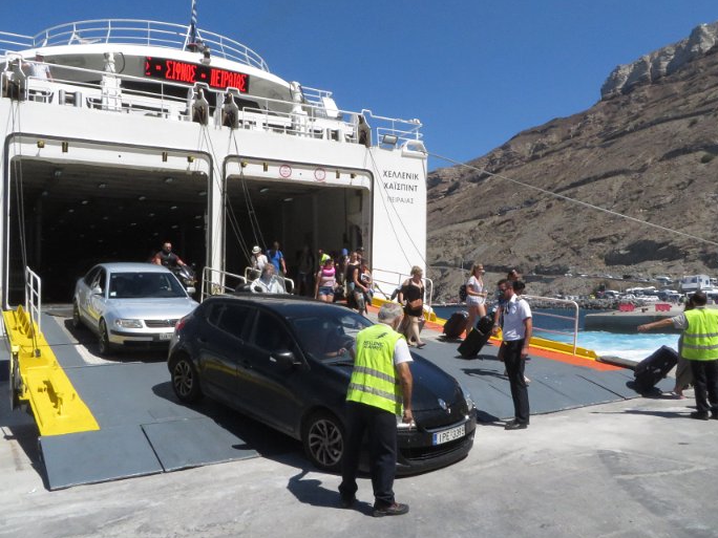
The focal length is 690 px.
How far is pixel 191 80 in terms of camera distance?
1826cm

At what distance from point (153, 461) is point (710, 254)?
8390 cm

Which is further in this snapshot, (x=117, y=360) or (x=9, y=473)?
(x=117, y=360)

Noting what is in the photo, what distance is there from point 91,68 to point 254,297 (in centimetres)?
1309

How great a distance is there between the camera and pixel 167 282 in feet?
39.7

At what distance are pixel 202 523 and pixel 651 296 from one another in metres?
69.3

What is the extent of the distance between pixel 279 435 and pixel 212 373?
1070 mm

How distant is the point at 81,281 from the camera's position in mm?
13147

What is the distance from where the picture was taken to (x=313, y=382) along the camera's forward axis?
6.48 metres

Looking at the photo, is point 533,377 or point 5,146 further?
point 5,146

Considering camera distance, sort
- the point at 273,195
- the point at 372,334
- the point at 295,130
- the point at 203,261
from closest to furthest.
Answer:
the point at 372,334 < the point at 295,130 < the point at 273,195 < the point at 203,261

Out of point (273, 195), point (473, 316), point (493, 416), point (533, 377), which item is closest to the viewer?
point (493, 416)

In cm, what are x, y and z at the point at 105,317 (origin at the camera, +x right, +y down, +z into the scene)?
(-391, 74, 1073)

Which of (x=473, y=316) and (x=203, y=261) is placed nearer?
(x=473, y=316)

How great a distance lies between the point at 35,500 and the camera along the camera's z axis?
5.72 m

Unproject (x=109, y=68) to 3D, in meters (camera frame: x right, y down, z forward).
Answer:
(-6.28, -5.05, 17.45)

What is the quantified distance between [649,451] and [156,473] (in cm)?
481

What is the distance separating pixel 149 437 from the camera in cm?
701

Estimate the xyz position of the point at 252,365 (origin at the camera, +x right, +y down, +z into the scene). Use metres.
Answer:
(-1.11, 1.00, 7.21)

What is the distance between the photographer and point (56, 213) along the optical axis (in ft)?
86.2

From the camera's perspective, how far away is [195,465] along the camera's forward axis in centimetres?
652

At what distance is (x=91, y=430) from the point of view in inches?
280

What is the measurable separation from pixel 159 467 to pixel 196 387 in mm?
1793
